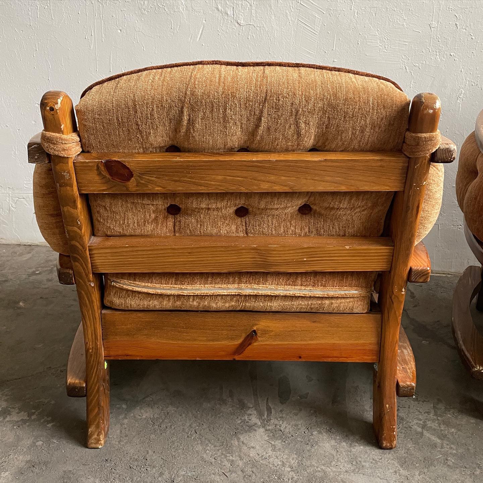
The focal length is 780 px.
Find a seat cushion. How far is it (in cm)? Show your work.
Position in the image: (241, 291)
Edges: (106, 291), (368, 291)
Size in the image = 368 - 106 = 262 px
Actual size ≈ 55.6 cm
Distance = focal length × actual size / size in the image = 780 × 55.6 / 262 = 165.5 cm
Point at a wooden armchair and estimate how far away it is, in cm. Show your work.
Position in the image: (240, 258)
Edges: (60, 258), (428, 264)
Size in the image = √((428 - 60)² + (264 - 258)²) = 368 px
Actual size ≈ 75.4 cm
Distance = focal length × actual size / size in the image = 780 × 75.4 / 368 = 159.8 cm
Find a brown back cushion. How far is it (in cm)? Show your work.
Position in the image: (242, 110)
Edges: (75, 110), (407, 107)
Size in the image = √((407 - 75)² + (110 - 107)²) = 332 px
Actual size ≈ 62.5 cm
Distance = focal length × actual size / size in the image = 780 × 62.5 / 332 = 146.8 cm
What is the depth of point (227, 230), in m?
1.606
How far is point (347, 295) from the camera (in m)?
1.652
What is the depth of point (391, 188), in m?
1.518
